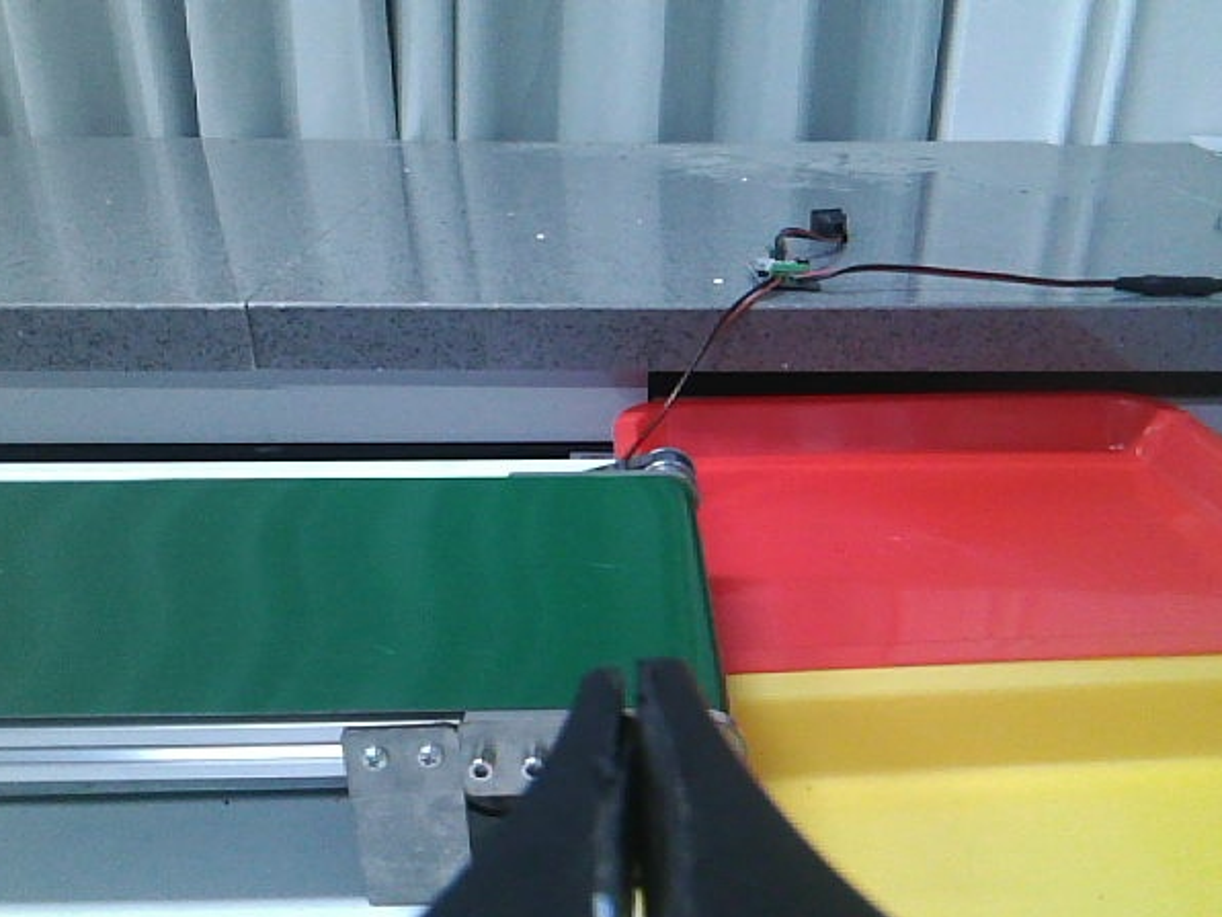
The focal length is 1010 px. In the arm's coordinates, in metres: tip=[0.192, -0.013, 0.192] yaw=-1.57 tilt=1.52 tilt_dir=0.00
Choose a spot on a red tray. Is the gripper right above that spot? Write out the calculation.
Red tray: at (884, 532)
Where the gripper would land: below the image
Gap right in the image ≈ 0.122 m
Gap up in the image ≈ 0.370 m
Image right, in the arm's axes = (cos(yaw), sin(yaw)) = (cos(-1.57), sin(-1.57)) = (0.001, -1.000)
Image up, in the arm's axes = (-sin(yaw), cos(yaw)) = (1.000, 0.001)
Move = gap right × image right + gap up × image up = 0.122 × (0.001, -1.000) + 0.370 × (1.000, 0.001) = (0.370, -0.122) m
Goal = tip + move = (0.192, -0.013) + (0.370, -0.122) = (0.562, -0.135) m
Distance to move = √(0.370² + (-0.122)²) = 0.390 m
Lined up (within 0.02 m)? 0.390 ≥ 0.02, so no
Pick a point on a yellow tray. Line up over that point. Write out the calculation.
Yellow tray: at (1071, 821)
Where the gripper would land: below the image
Gap right in the image ≈ 0.140 m
Gap up in the image ≈ 0.173 m
Image right, in the arm's axes = (cos(yaw), sin(yaw)) = (cos(-1.57), sin(-1.57)) = (0.001, -1.000)
Image up, in the arm's axes = (-sin(yaw), cos(yaw)) = (1.000, 0.001)
Move = gap right × image right + gap up × image up = 0.140 × (0.001, -1.000) + 0.173 × (1.000, 0.001) = (0.173, -0.140) m
Goal = tip + move = (0.192, -0.013) + (0.173, -0.140) = (0.365, -0.153) m
Distance to move = √(0.173² + (-0.140)²) = 0.223 m
Lined up before moving (within 0.02 m)? 0.223 ≥ 0.02, so no
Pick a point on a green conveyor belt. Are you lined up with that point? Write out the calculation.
Green conveyor belt: at (206, 595)
Where the gripper would land: below the image
Gap right in the image ≈ -0.150 m
Gap up in the image ≈ 0.202 m
Image right, in the arm's axes = (cos(yaw), sin(yaw)) = (cos(-1.57), sin(-1.57)) = (0.001, -1.000)
Image up, in the arm's axes = (-sin(yaw), cos(yaw)) = (1.000, 0.001)
Move = gap right × image right + gap up × image up = -0.150 × (0.001, -1.000) + 0.202 × (1.000, 0.001) = (0.202, 0.150) m
Goal = tip + move = (0.192, -0.013) + (0.202, 0.150) = (0.394, 0.137) m
Distance to move = √(0.202² + 0.150²) = 0.252 m
Lined up (within 0.02 m)? 0.252 ≥ 0.02, so no
